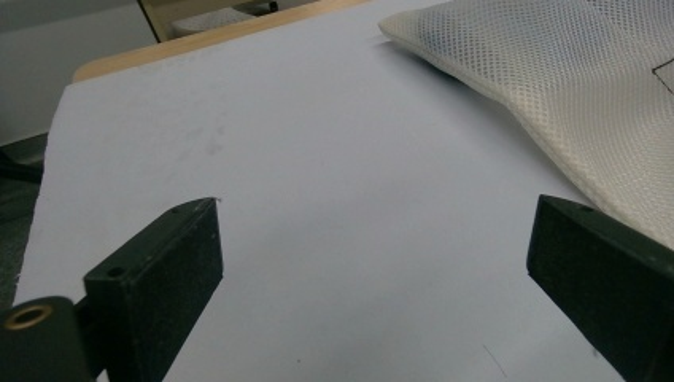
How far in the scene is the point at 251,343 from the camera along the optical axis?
0.21m

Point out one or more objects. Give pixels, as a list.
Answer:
- bag [573,78]

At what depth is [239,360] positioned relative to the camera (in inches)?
8.09

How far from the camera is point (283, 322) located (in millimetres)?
210
